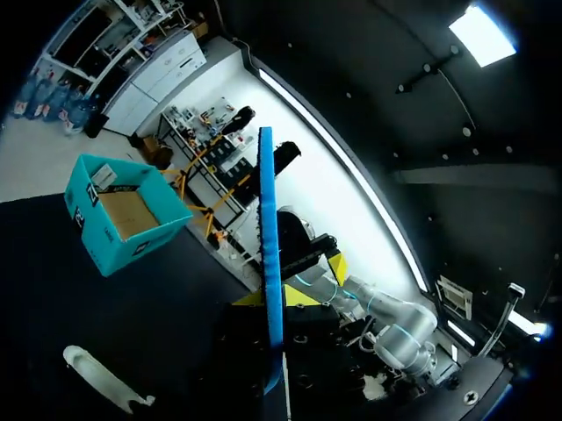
Q1. What is the depth value of the spot at (183, 183), in m? Return JSON.
A1. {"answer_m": 2.46}

Q2. Q: distance between the spot at (377, 325) and the spot at (162, 107), in m? Return JSON.
A2. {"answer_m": 6.35}

Q3. For the log: distance between the spot at (302, 65) and the spot at (170, 162), in m? Return JSON.
A3. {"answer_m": 3.09}

Q4. does the spot at (162, 107) exceed 1.6 metres in distance from the camera
Return JSON.
A4. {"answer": true}

